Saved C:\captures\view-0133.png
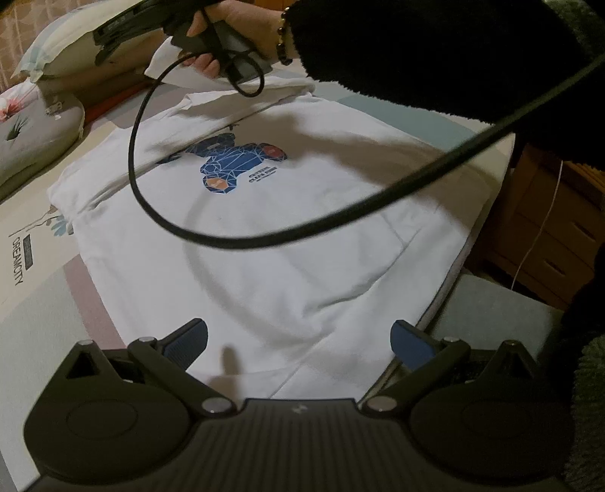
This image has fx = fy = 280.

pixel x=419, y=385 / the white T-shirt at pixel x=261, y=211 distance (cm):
21
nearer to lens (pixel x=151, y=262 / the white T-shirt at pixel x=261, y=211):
pixel x=151, y=262
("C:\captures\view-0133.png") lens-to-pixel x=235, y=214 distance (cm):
25
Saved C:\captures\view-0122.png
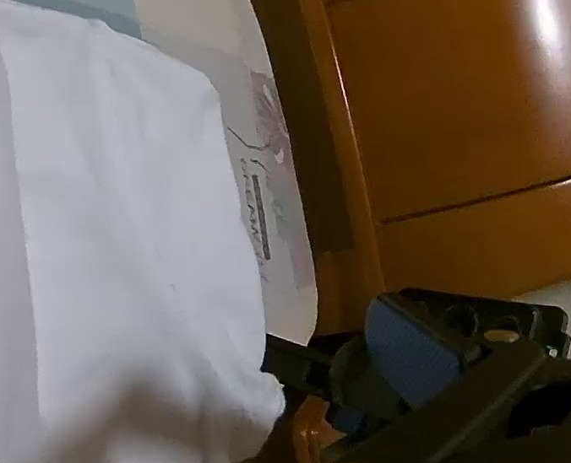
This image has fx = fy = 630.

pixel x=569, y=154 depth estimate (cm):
68
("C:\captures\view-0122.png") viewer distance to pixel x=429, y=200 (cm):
69
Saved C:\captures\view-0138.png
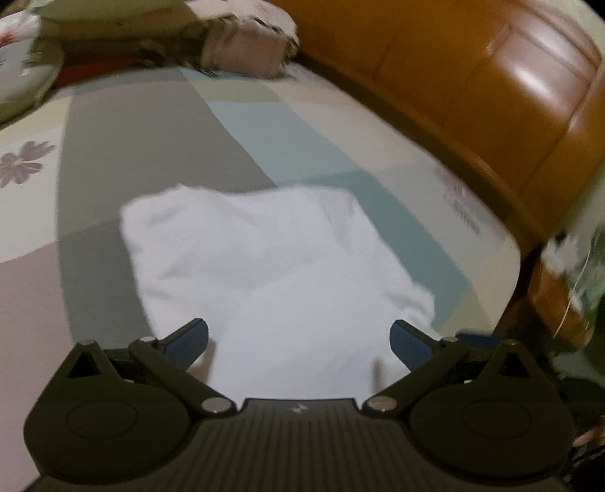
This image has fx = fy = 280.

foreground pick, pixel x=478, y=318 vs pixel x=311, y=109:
pixel x=478, y=318
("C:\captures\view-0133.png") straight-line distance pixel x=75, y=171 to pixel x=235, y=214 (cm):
30
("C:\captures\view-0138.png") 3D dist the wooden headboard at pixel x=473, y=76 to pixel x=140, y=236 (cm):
75
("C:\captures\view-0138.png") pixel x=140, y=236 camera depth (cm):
19
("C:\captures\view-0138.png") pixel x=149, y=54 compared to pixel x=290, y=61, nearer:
pixel x=149, y=54
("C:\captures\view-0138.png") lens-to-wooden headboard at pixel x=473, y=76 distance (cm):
48
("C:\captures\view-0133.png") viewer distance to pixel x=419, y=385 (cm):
7
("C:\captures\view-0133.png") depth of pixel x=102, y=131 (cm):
41
